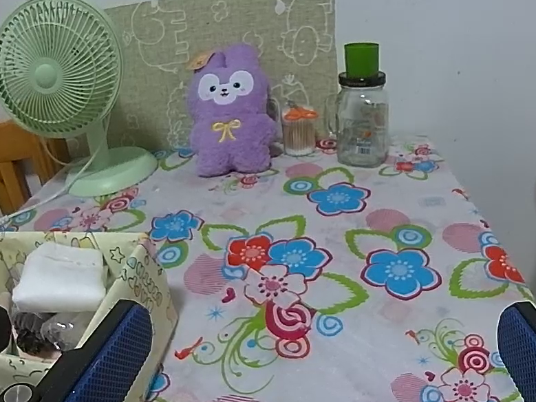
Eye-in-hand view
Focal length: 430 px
The purple plush toy seen at (229, 90) — how wide is it in reality? -> 12.8 centimeters
